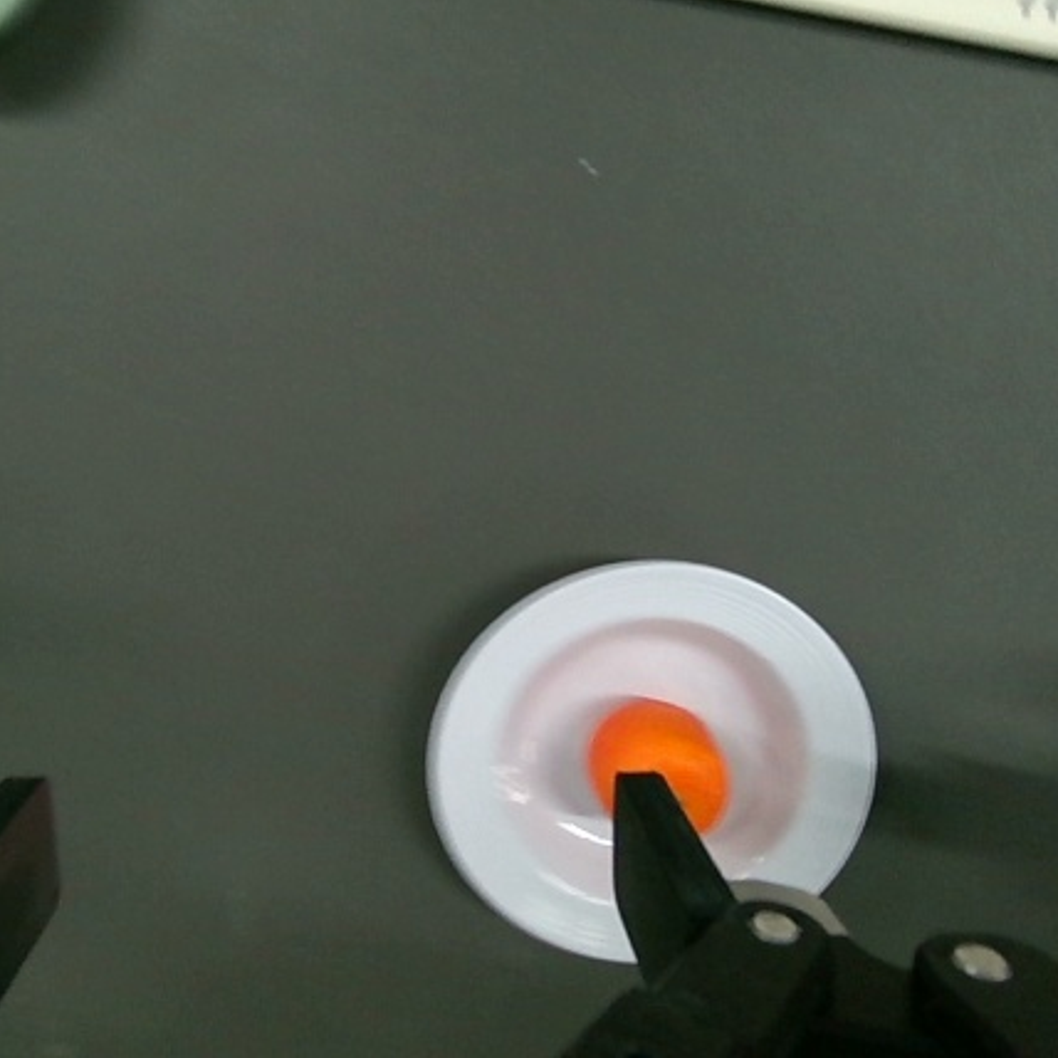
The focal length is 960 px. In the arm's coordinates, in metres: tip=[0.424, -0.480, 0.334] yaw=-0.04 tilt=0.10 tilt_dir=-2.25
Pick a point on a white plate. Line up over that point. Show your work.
White plate: at (690, 636)
Where the gripper would land: (416, 488)
Offset right in the image ≈ 0.137 m
Offset up in the image ≈ -0.074 m
Image right, in the arm's axes = (cos(yaw), sin(yaw)) = (cos(-0.04), sin(-0.04)) = (0.999, -0.040)
Image up, in the arm's axes = (-sin(yaw), cos(yaw)) = (0.040, 0.999)
Move = offset right × image right + offset up × image up = 0.137 × (0.999, -0.040) + (-0.074) × (0.040, 0.999) = (0.134, -0.079) m
New position = tip + move = (0.424, -0.480) + (0.134, -0.079) = (0.558, -0.559) m
Distance to move = √(0.134² + (-0.079)²) = 0.156 m
Already lined up (within 0.02 m)? 0.156 ≥ 0.02, so no
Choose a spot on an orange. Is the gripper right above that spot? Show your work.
Orange: at (651, 735)
Where the gripper would land: (416, 488)
Offset right in the image ≈ 0.116 m
Offset up in the image ≈ -0.118 m
Image right, in the arm's axes = (cos(yaw), sin(yaw)) = (cos(-0.04), sin(-0.04)) = (0.999, -0.040)
Image up, in the arm's axes = (-sin(yaw), cos(yaw)) = (0.040, 0.999)
Move = offset right × image right + offset up × image up = 0.116 × (0.999, -0.040) + (-0.118) × (0.040, 0.999) = (0.111, -0.123) m
New position = tip + move = (0.424, -0.480) + (0.111, -0.123) = (0.535, -0.603) m
Distance to move = √(0.111² + (-0.123)²) = 0.166 m
Lined up (within 0.02 m)? 0.166 ≥ 0.02, so no
